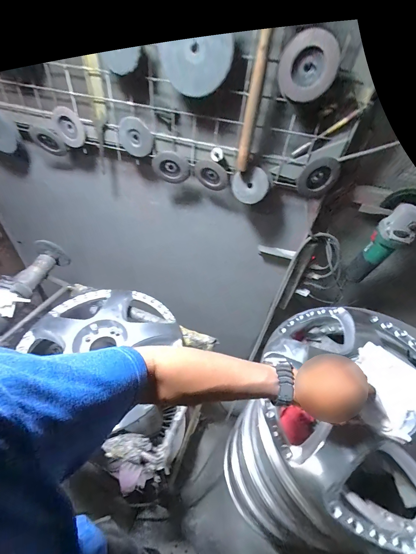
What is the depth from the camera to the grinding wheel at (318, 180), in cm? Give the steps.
Edge pixels: (297, 179), (338, 179)
Real size across the line of sight ≈ 9.9 cm
Size in pixels = 338 - 297 = 41 px
Focal length ≈ 240 px
Distance = focal length · real size / size in pixels = 240 · 9.9 / 41 = 58.0 cm
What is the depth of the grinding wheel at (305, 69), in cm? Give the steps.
Edge pixels: (309, 26), (309, 103)
Real size across the line of sight ≈ 14.4 cm
Size in pixels = 103 - 26 = 77 px
Distance = focal length · real size / size in pixels = 240 · 14.4 / 77 = 44.9 cm
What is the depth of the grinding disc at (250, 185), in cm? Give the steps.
Edge pixels: (231, 185), (270, 185)
Real size across the line of sight ≈ 10.2 cm
Size in pixels = 270 - 231 = 39 px
Distance = focal length · real size / size in pixels = 240 · 10.2 / 39 = 62.8 cm
